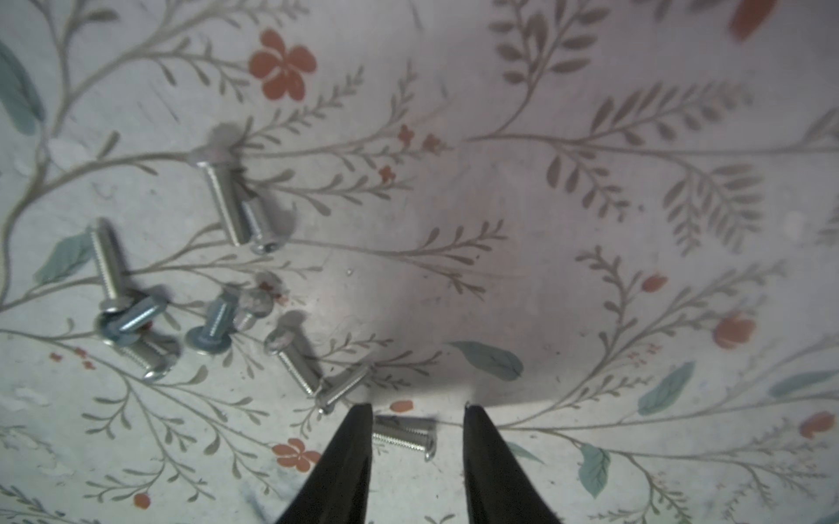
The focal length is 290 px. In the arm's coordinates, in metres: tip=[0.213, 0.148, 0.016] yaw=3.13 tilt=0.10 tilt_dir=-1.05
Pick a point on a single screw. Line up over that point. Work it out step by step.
Single screw: at (403, 437)
Where the gripper would land: (418, 400)
Error right in the picture: about -0.006 m
Error up in the picture: about -0.016 m
Picture right, in the arm's axes = (cos(yaw), sin(yaw)) = (cos(3.13), sin(3.13)) = (-1.000, 0.012)
Picture up, in the arm's axes = (-sin(yaw), cos(yaw)) = (-0.012, -1.000)
Move = error right * picture right + error up * picture up = -0.006 * (-1.000, 0.012) + (-0.016) * (-0.012, -1.000) = (0.006, 0.016) m
New position = tip + move = (0.213, 0.148) + (0.006, 0.016) = (0.219, 0.164) m
Length of the move = sqrt(0.006^2 + 0.016^2) = 0.017 m
Lined up before the move (within 0.02 m)? 0.017 < 0.02, so yes
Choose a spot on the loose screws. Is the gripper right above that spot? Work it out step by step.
Loose screws: at (214, 326)
Where the gripper would land: (418, 400)
Error right in the picture: about -0.060 m
Error up in the picture: about 0.032 m
Picture right, in the arm's axes = (cos(yaw), sin(yaw)) = (cos(3.13), sin(3.13)) = (-1.000, 0.012)
Picture up, in the arm's axes = (-sin(yaw), cos(yaw)) = (-0.012, -1.000)
Move = error right * picture right + error up * picture up = -0.060 * (-1.000, 0.012) + 0.032 * (-0.012, -1.000) = (0.060, -0.033) m
New position = tip + move = (0.213, 0.148) + (0.060, -0.033) = (0.273, 0.115) m
Length of the move = sqrt(0.060^2 + (-0.033)^2) = 0.068 m
Lined up (within 0.02 m)? 0.068 >= 0.02, so no
